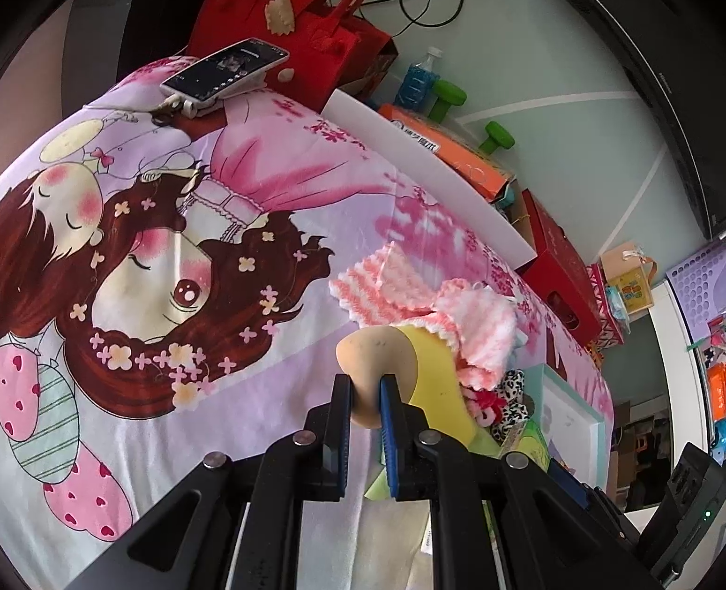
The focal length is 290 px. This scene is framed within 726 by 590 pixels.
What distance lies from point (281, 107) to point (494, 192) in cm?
30.7

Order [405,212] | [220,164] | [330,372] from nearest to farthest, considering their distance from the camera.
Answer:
[330,372] → [220,164] → [405,212]

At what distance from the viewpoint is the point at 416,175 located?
380 millimetres

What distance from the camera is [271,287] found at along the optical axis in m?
0.19

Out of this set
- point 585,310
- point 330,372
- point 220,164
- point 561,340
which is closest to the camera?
point 330,372

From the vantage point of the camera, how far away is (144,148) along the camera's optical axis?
0.545 ft

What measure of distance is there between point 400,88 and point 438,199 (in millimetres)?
315

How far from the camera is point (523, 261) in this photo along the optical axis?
0.43m

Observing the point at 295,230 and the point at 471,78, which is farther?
the point at 471,78

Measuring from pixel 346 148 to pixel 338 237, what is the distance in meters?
0.15

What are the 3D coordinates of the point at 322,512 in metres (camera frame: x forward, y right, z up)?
(0.139, -0.025, -0.132)

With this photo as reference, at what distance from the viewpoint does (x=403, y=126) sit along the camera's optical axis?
392 mm

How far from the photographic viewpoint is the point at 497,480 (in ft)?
0.20

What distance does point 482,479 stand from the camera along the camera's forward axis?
62 millimetres

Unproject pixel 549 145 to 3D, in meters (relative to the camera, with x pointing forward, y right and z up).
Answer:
(0.512, 0.439, 0.361)

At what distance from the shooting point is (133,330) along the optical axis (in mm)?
129

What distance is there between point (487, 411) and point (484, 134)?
613 mm

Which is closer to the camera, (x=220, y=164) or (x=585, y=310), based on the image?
(x=220, y=164)

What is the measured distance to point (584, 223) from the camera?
2.000ft

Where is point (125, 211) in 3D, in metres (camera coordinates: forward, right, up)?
(0.145, -0.166, 0.061)

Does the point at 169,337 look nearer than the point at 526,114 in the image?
Yes

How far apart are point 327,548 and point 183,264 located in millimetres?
204

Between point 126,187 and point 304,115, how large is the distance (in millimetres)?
238
